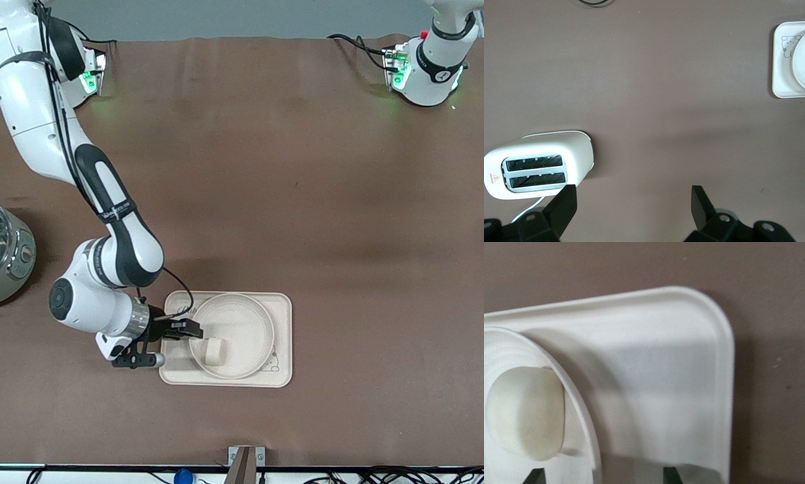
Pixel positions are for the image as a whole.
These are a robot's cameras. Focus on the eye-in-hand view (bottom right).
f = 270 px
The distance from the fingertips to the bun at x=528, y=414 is 0.06 metres.
